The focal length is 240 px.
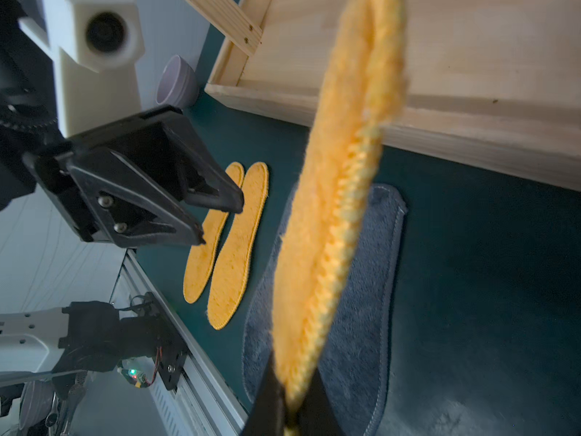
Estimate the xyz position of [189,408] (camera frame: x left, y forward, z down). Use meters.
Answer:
(0.148, 0.359, 0.259)

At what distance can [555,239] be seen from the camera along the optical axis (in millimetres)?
168

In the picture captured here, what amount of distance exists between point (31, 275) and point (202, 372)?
0.51 m

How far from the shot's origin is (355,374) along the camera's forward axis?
0.731 ft

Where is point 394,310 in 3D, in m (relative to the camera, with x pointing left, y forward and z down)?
(-0.091, 0.218, 0.076)

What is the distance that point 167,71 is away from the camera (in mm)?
608

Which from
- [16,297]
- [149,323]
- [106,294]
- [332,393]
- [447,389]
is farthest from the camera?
[106,294]

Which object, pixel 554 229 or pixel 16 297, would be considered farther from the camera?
pixel 16 297

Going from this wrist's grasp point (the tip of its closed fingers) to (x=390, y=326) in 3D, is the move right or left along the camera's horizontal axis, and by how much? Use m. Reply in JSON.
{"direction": "right", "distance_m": 0.088}

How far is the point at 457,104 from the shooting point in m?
0.22

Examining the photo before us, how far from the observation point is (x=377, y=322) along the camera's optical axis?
22.1cm

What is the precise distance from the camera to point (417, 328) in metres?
0.21

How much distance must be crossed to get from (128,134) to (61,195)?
2.46 inches

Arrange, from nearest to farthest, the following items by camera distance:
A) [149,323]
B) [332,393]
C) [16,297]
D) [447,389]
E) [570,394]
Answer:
[570,394], [447,389], [332,393], [149,323], [16,297]

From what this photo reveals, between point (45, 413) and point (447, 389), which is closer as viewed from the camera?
point (447, 389)

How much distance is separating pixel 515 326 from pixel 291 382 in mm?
183

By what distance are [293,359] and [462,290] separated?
6.95 inches

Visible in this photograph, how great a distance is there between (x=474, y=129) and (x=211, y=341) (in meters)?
0.38

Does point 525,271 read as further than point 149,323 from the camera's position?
No

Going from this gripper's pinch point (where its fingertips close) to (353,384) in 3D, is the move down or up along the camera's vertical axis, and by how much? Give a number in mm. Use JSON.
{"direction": "down", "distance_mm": 90}

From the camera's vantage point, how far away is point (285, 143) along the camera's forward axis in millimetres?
356

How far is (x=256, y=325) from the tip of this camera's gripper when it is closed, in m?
0.23

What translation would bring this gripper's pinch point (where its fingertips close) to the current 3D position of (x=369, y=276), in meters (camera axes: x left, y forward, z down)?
(-0.075, 0.137, 0.003)

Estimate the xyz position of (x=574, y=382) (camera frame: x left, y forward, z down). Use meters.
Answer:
(-0.170, 0.151, 0.092)

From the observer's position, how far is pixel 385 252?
228 mm

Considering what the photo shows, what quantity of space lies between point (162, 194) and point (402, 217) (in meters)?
0.20

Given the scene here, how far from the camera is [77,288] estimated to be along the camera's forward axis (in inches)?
24.56
